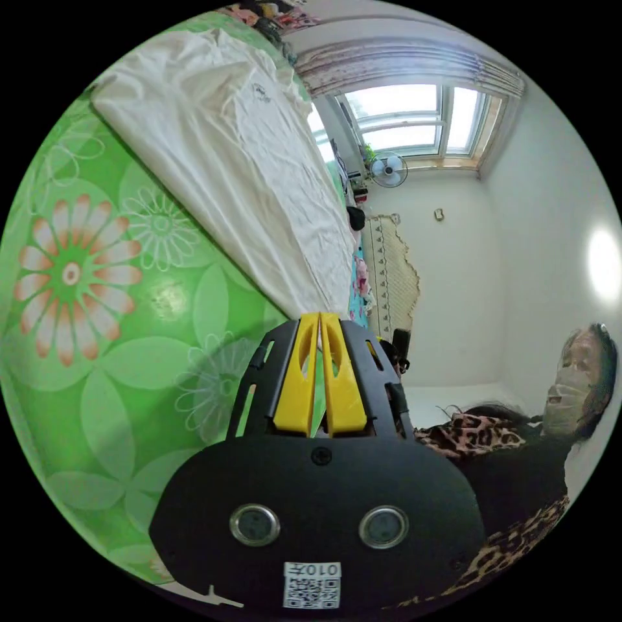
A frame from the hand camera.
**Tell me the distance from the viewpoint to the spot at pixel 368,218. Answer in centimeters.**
205.8

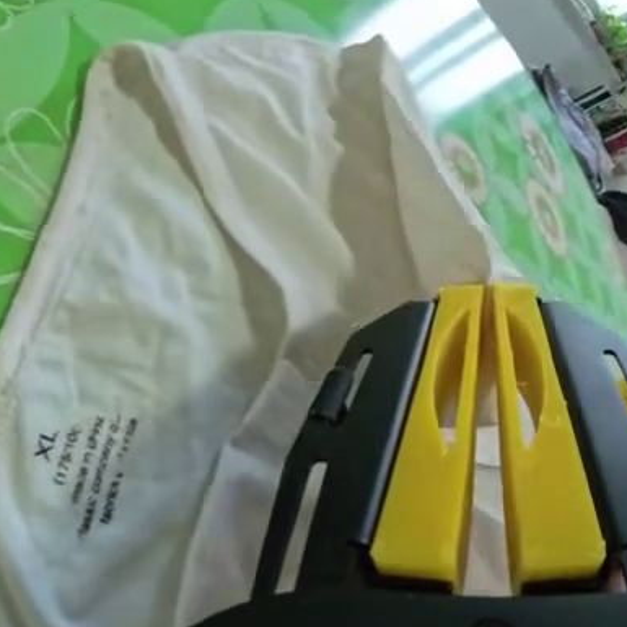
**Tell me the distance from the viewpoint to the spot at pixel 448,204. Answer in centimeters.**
17.7

